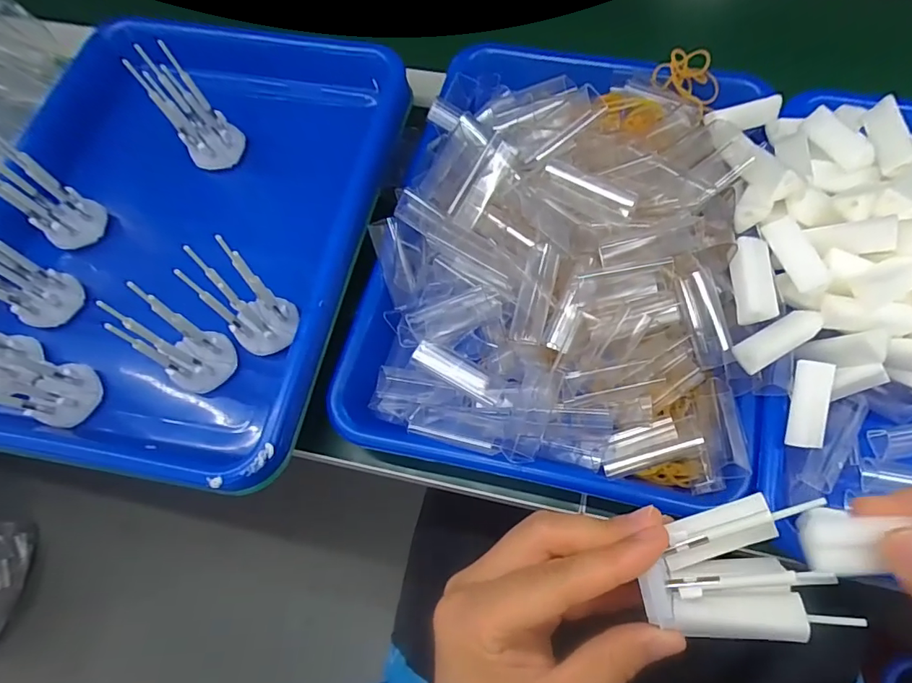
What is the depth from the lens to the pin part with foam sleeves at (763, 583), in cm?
18.9
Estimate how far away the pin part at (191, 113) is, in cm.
33.8
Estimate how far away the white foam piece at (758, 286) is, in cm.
27.1
